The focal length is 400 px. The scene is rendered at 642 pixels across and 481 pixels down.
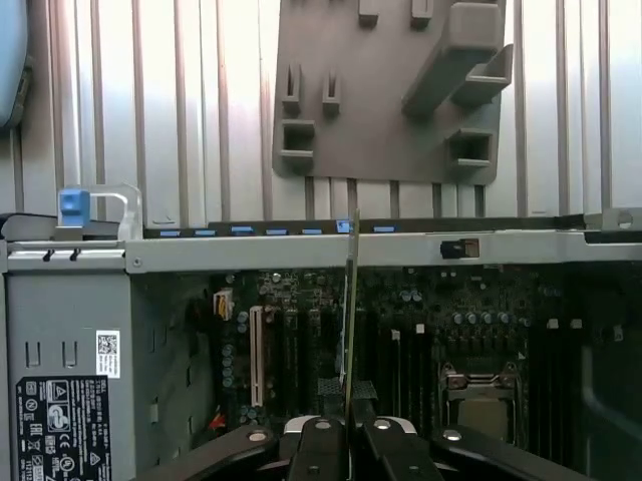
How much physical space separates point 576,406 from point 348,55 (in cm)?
37.7

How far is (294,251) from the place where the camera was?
0.668ft

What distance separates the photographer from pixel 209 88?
37.2 centimetres

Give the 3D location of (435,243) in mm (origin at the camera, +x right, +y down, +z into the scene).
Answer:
(60, -2, 203)

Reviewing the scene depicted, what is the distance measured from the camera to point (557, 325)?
335 mm

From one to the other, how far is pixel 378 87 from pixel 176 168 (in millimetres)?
203

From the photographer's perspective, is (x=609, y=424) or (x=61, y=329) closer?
(x=61, y=329)

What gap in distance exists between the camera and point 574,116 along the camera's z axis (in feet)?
1.205

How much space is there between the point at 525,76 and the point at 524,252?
247 millimetres

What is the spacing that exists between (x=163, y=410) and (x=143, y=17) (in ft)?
1.146

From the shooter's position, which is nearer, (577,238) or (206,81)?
(577,238)

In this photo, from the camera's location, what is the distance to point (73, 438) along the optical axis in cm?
21.1

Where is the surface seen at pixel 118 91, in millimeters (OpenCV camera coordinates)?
(-189, -146, 372)

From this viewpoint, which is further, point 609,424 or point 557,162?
point 557,162

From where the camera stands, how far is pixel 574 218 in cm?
32.5

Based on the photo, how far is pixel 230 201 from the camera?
373 millimetres

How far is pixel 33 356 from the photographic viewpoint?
0.211 m

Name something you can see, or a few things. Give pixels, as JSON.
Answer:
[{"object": "ram", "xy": [349, 301]}]
